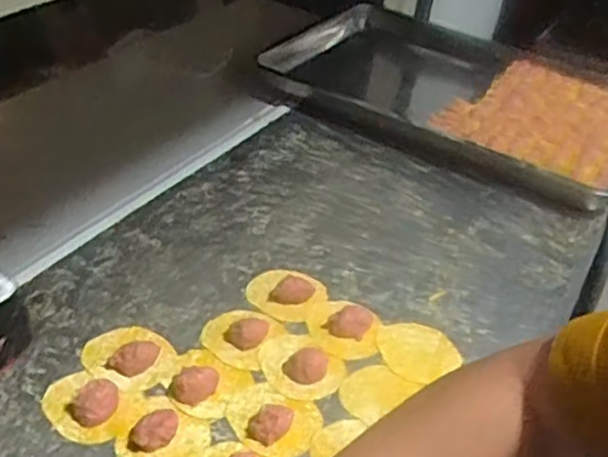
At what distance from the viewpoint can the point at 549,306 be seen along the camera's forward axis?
79.3cm

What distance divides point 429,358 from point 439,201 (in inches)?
10.57

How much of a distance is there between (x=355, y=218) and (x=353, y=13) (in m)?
0.55

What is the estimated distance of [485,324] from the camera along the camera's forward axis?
75.8 cm

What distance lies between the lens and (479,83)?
134.2 cm

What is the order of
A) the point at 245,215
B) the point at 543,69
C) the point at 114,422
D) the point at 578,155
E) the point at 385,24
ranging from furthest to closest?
the point at 385,24
the point at 543,69
the point at 578,155
the point at 245,215
the point at 114,422

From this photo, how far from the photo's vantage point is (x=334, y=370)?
2.246 feet

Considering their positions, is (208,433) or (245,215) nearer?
(208,433)

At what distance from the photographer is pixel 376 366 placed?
2.275ft

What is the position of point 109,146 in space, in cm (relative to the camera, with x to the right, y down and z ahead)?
(-30.1, -12.7, 111.2)

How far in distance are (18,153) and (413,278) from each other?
0.67 m

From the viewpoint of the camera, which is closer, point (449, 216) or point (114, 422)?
point (114, 422)

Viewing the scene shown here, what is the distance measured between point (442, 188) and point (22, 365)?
567 millimetres

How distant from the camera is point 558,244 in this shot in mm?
881

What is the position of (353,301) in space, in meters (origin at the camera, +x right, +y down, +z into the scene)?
(0.052, 0.078, 0.770)

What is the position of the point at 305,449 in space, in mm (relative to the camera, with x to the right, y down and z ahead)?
(2, 189, 611)

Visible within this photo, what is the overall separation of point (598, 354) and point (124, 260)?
1.906ft

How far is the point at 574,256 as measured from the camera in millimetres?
871

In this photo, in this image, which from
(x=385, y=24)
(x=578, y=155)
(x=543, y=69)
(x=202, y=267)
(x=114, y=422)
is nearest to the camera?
(x=114, y=422)

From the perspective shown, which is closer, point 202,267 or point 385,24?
point 202,267

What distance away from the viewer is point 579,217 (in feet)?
3.04

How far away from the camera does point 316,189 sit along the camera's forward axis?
0.94m

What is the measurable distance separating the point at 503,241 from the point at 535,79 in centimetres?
37.2
